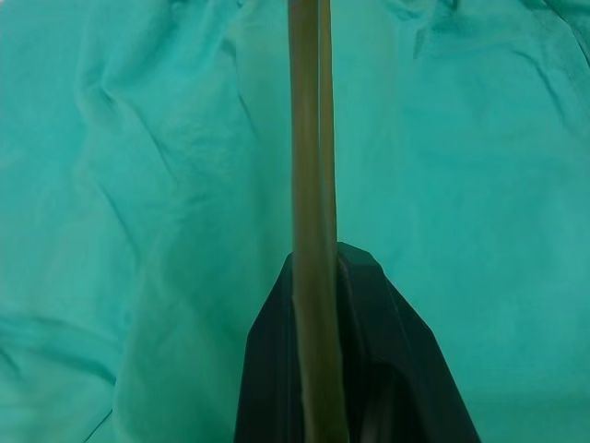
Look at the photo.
Between the spot at 526,63 and the spot at 138,273, which is at greater depth? Format: JSON Answer: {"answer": "spot at 526,63"}
Between the spot at 61,104 and the spot at 18,314, which is at greater depth? Format: JSON Answer: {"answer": "spot at 61,104"}
Between the spot at 275,323 and the spot at 485,238, which is at greater depth? Format: JSON Answer: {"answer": "spot at 485,238"}
How far does the spot at 78,305 lie from the point of view of this shot (m)? Format: JSON Answer: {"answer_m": 0.146}
How far is the spot at 18,314 located from the spot at 61,104 (m)? Format: JSON Answer: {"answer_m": 0.116}
I'd like to know the distance between the spot at 78,305 and the spot at 275,323. Give it in m. Format: JSON Answer: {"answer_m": 0.116}
How far is the spot at 526,63 located from the spot at 138,273 (m)? Format: JSON Answer: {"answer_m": 0.210}
